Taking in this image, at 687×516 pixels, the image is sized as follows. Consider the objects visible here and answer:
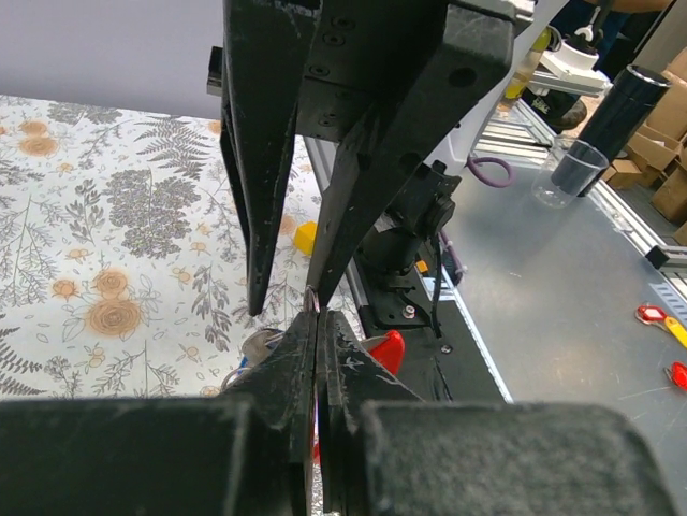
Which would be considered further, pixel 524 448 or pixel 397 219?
pixel 397 219

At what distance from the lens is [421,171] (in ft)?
1.433

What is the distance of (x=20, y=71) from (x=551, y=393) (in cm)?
76.4

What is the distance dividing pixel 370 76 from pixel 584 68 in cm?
137.9

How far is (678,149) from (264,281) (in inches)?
149.93

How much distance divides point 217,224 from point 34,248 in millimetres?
181

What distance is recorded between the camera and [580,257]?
2.237ft

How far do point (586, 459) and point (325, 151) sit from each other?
68.1 cm

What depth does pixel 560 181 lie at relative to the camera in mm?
769

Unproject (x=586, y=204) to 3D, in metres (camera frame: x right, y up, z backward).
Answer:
(0.422, 0.092, -0.812)

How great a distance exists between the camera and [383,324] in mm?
473

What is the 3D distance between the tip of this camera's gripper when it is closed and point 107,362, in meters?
0.298

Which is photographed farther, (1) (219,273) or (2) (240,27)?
(1) (219,273)

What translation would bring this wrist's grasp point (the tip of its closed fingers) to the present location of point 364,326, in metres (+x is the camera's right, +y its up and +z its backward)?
(0.028, -0.050, -0.327)

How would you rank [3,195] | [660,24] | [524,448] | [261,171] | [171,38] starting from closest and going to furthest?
1. [524,448]
2. [261,171]
3. [3,195]
4. [171,38]
5. [660,24]

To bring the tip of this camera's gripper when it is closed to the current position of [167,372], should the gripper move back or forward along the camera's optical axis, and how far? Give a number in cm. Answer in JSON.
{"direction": "forward", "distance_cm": 23.1}

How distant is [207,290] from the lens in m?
0.453

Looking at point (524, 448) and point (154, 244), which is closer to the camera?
point (524, 448)

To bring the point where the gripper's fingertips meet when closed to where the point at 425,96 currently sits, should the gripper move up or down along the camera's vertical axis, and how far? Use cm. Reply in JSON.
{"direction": "up", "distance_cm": 6.3}

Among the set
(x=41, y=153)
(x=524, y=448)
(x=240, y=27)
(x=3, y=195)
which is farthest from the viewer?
(x=41, y=153)

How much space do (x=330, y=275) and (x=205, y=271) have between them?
329 mm

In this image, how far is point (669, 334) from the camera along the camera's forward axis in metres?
0.604

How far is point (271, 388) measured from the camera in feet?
0.267

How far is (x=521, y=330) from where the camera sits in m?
0.532

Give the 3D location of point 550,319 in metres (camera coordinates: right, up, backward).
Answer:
(0.249, -0.075, -0.561)

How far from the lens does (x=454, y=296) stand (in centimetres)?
54.2

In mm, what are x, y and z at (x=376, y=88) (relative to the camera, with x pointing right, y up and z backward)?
(11, 56, -152)
